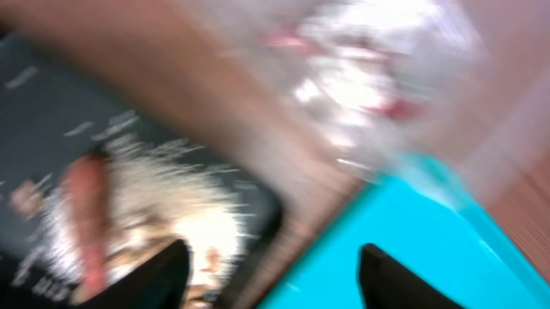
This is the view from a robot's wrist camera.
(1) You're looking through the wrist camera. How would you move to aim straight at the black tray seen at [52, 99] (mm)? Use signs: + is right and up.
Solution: -172, 17
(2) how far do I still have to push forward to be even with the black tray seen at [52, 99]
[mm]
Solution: 139
